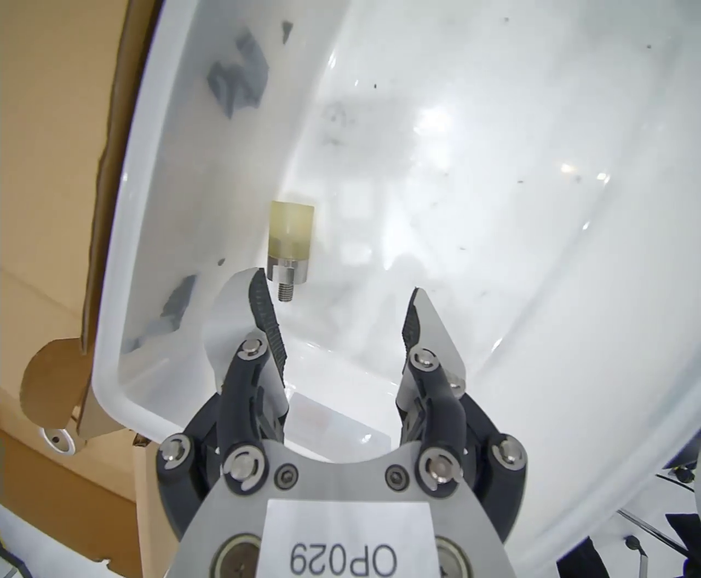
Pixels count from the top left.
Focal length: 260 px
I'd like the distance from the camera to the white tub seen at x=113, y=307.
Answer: 8.7 cm.
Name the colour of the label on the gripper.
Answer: The label on the gripper is white.
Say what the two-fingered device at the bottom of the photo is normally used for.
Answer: Gripping and picking up objects
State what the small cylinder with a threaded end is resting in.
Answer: The small cylinder with a threaded end is in the white tub.
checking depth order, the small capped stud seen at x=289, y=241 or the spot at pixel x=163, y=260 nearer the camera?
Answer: The spot at pixel x=163, y=260.
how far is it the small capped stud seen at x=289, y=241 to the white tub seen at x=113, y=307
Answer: 8.5 cm.
